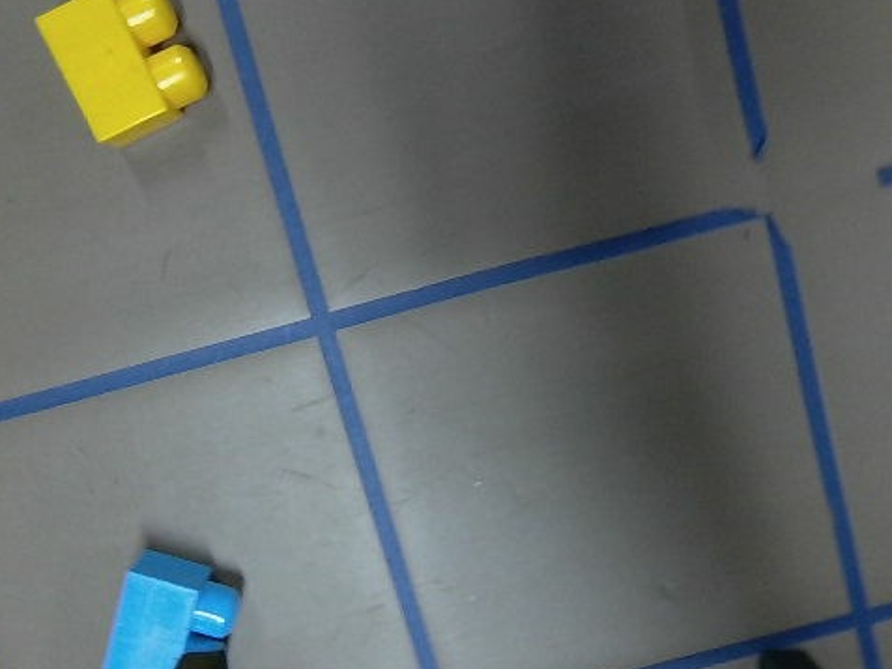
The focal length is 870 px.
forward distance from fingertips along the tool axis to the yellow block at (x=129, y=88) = 10.3 inches
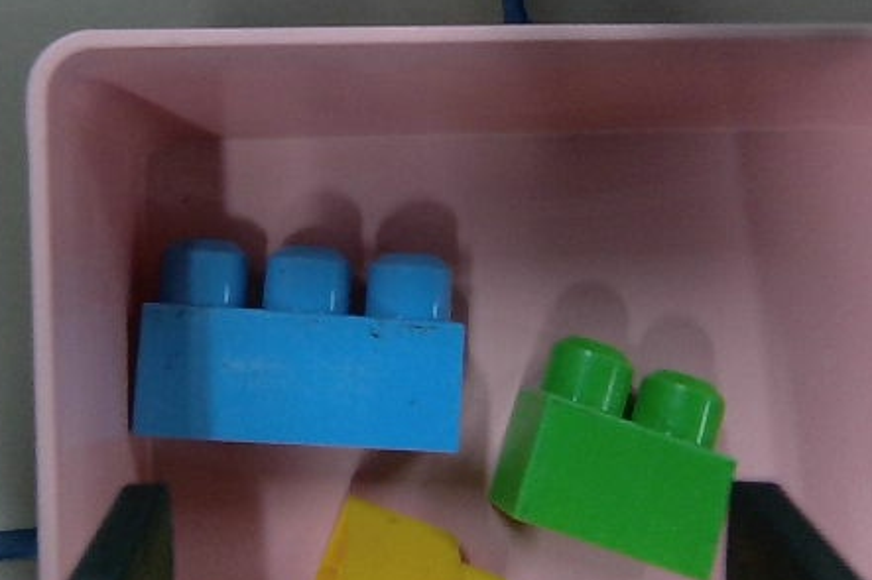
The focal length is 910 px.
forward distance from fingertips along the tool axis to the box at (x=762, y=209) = 6.7 inches
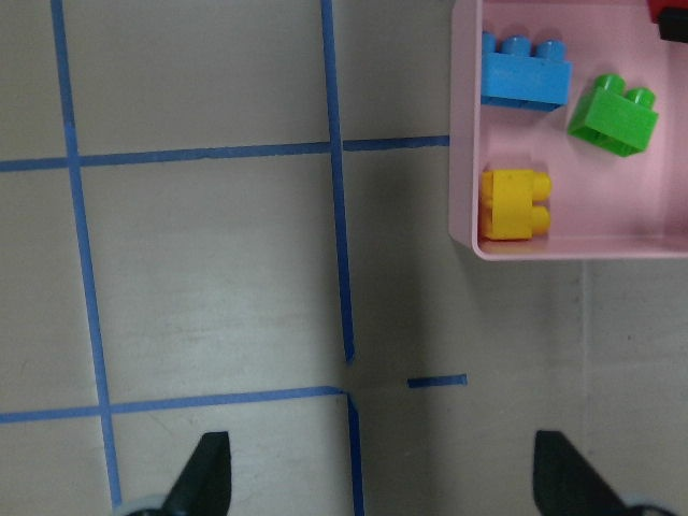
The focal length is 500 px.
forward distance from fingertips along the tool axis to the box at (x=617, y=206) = 13.5 inches
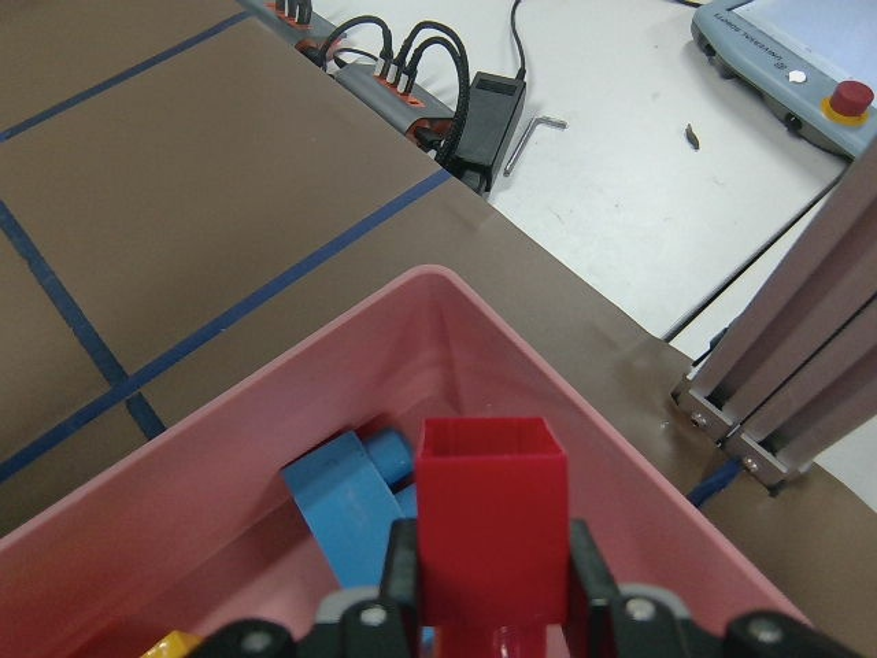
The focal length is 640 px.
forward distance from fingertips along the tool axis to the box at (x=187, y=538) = 4.5 inches
